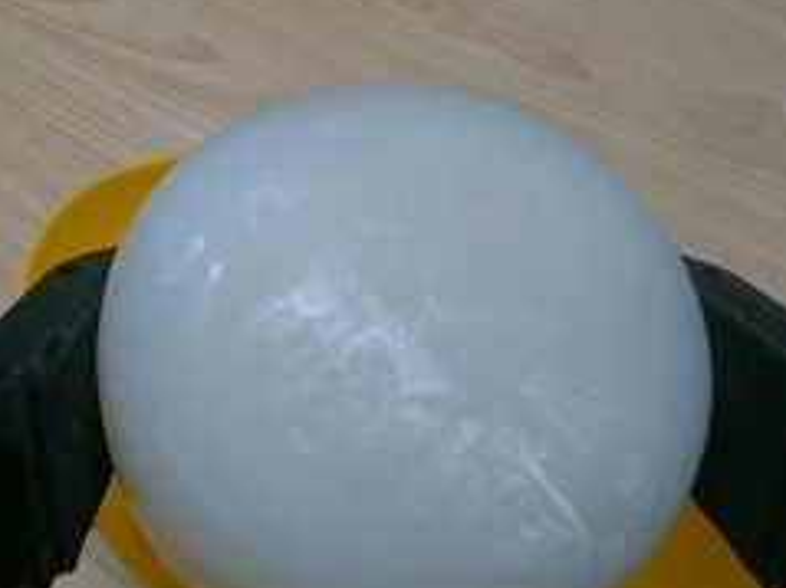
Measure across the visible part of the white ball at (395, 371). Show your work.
True size ≈ 6.2 cm
Edge pixels: (100, 371), (708, 371)
Size in pixels = 708 − 100 = 608 px
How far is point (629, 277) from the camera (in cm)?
7.2
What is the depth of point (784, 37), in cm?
21.5
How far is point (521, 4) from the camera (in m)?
0.23
